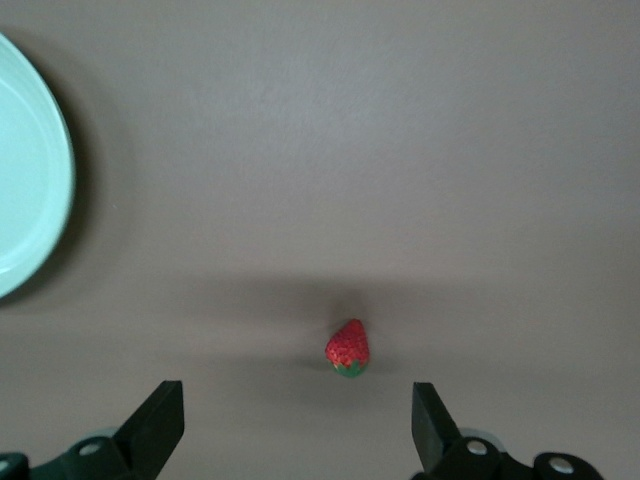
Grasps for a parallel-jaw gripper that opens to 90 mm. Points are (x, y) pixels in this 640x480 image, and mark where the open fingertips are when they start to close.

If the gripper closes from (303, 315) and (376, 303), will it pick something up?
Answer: No

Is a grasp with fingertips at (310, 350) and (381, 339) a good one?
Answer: Yes

